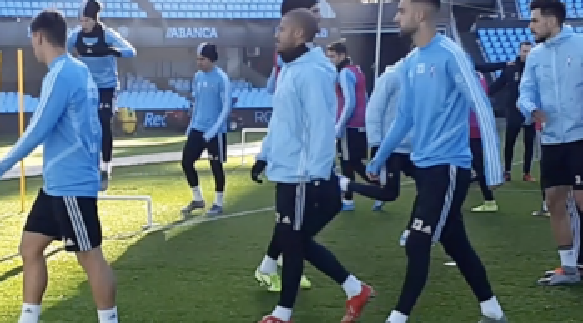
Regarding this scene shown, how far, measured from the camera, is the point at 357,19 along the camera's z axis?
36.7 m

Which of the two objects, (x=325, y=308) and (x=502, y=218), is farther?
(x=502, y=218)

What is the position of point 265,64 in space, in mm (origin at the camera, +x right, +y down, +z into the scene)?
(-963, -3619, 37420)

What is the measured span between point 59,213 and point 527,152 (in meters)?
10.9

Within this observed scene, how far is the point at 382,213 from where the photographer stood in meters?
11.4

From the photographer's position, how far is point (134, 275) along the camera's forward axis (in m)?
7.45

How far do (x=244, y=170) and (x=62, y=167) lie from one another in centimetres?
1164

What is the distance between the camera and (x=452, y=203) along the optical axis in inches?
216

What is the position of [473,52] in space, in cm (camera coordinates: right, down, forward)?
(606, -365, 3437)

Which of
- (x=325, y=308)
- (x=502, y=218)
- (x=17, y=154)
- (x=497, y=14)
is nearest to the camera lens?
(x=17, y=154)

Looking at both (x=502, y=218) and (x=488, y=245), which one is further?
(x=502, y=218)

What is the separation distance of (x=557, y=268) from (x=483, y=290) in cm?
224

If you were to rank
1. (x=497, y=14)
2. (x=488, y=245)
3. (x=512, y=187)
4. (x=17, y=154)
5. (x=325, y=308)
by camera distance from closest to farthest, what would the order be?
(x=17, y=154)
(x=325, y=308)
(x=488, y=245)
(x=512, y=187)
(x=497, y=14)

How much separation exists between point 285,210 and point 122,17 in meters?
29.4

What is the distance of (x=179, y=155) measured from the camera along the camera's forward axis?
20374mm

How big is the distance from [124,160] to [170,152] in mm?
2669

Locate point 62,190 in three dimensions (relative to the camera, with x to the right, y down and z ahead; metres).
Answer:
(-1.18, 0.15, 5.12)

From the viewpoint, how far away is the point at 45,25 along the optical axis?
5.18 meters

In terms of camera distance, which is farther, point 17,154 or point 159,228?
point 159,228

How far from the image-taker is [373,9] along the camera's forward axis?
36461 millimetres

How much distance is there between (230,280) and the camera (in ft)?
23.9

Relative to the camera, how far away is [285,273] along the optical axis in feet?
18.8

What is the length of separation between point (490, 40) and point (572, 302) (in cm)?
2767
